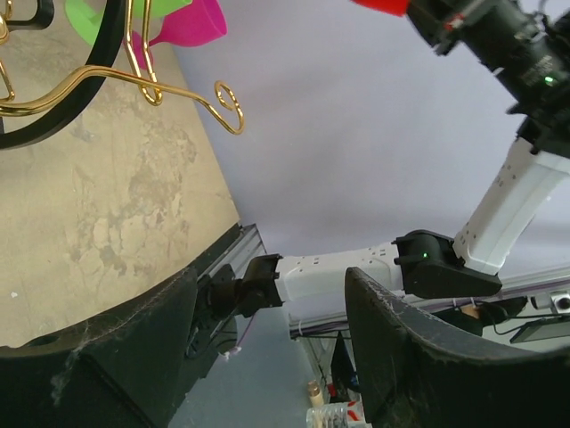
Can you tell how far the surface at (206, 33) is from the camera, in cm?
58 cm

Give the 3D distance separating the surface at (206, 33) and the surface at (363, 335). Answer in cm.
61 cm

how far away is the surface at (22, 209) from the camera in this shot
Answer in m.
0.37 m

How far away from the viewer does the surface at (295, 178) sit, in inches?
33 in

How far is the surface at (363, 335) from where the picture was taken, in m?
0.11 m

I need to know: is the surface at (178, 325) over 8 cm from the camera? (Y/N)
Y

